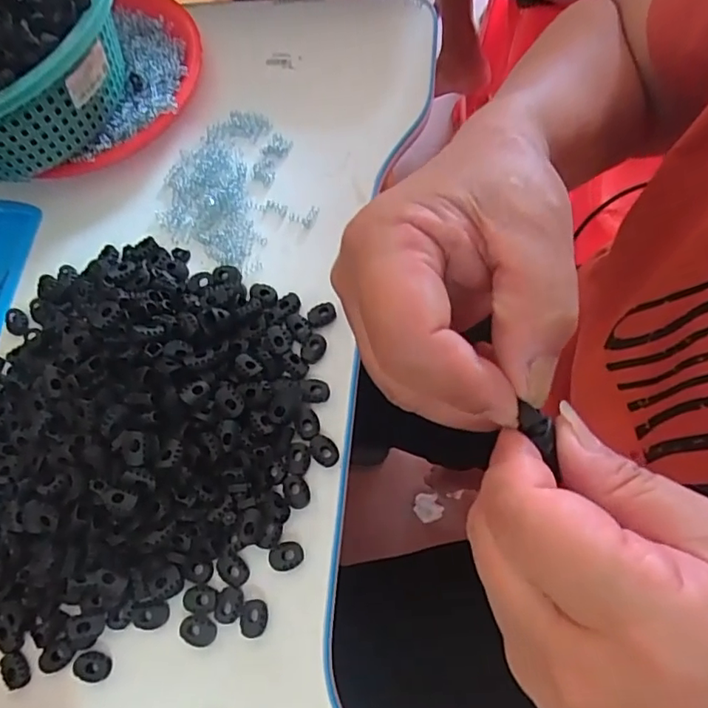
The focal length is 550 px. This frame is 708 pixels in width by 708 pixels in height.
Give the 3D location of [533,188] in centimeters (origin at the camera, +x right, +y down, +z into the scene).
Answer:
(5.3, -4.9, 16.8)

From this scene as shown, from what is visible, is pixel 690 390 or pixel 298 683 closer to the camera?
pixel 690 390

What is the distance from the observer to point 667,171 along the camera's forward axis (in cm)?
27.2

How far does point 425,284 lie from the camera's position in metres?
0.158

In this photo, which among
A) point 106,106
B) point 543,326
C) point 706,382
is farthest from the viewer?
point 106,106

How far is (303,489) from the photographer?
365 millimetres

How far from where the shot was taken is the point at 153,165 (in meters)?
0.503

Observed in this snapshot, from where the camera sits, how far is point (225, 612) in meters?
0.342

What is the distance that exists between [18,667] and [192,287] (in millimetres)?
288

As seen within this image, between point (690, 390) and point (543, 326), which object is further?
point (690, 390)

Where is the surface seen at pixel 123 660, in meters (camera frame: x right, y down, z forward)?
(-0.148, 0.195, 0.339)

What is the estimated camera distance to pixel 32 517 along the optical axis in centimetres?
34.2

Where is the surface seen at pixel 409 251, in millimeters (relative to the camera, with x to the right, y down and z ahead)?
(15, -29, 161)

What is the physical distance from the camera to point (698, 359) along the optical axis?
26.8cm

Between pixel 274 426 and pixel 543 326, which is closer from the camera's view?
pixel 543 326

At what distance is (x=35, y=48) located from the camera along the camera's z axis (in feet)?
1.273

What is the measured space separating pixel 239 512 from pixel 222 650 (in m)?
0.083

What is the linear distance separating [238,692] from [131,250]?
1.135 ft

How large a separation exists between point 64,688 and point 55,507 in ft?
0.381

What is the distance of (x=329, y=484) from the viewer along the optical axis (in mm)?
372

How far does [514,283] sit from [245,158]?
395 millimetres

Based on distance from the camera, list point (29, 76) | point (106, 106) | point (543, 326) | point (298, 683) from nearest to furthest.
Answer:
1. point (543, 326)
2. point (298, 683)
3. point (29, 76)
4. point (106, 106)

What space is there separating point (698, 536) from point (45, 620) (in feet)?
1.218
